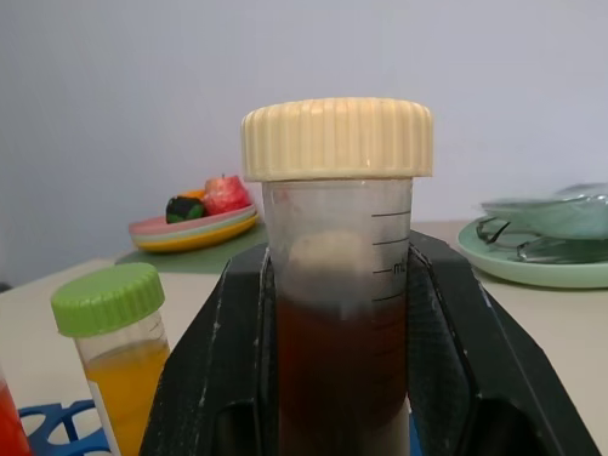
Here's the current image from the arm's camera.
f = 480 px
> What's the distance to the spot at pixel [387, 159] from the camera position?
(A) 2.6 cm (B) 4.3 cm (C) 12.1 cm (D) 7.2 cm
D
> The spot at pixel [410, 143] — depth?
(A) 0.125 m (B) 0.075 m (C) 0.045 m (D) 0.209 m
B
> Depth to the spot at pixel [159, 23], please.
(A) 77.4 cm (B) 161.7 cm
A
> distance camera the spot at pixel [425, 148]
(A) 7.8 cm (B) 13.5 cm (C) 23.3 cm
A
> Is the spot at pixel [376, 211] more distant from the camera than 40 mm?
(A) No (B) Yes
B
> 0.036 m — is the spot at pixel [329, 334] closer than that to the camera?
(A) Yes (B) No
B
